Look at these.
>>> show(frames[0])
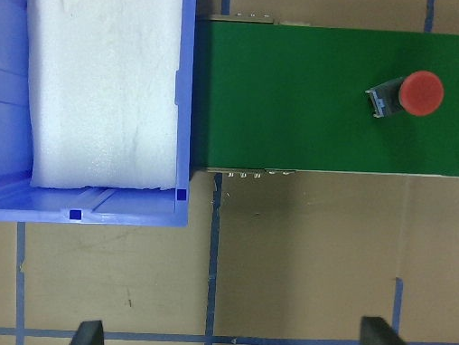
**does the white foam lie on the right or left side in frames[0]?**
left

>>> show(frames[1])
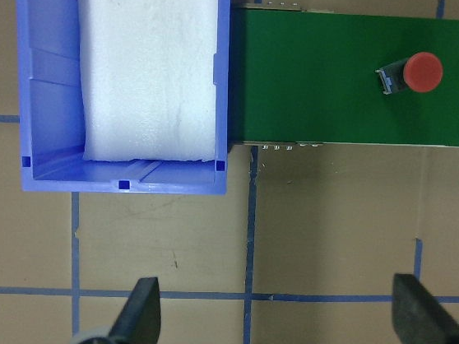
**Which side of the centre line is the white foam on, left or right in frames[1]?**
left

